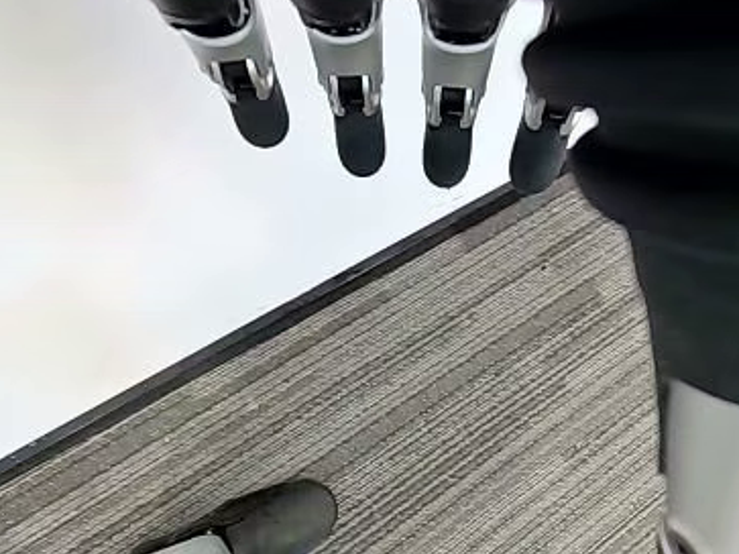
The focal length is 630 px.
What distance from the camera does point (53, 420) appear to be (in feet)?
1.701

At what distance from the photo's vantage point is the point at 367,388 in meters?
0.570

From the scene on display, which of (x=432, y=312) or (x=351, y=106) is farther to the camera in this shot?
(x=432, y=312)

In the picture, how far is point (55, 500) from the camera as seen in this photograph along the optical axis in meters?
0.517

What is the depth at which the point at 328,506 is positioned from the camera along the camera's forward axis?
0.528 metres

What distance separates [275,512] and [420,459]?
0.440 ft

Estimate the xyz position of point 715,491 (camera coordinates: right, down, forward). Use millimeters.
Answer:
(35, 22, 60)

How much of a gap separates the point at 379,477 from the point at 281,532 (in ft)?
0.314

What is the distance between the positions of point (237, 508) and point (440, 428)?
18.9 cm

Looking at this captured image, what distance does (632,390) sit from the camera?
600 mm

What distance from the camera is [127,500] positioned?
0.522 m

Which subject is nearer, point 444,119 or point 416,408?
point 444,119

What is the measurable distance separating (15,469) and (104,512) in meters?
0.079

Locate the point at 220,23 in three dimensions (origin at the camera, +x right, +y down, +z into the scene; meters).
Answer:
(-0.027, -0.046, 0.124)

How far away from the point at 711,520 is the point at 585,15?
5.0 centimetres

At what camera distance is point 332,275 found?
544 millimetres

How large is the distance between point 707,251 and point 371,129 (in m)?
0.153

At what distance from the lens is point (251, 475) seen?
1.760 feet

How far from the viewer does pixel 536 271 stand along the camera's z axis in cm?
61.9

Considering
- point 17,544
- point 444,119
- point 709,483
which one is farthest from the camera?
point 17,544

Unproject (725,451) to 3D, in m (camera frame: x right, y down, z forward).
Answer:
(0.034, 0.017, 0.058)

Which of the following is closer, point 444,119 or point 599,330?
point 444,119

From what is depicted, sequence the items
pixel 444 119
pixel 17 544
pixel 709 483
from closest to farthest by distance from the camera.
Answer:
pixel 709 483
pixel 444 119
pixel 17 544
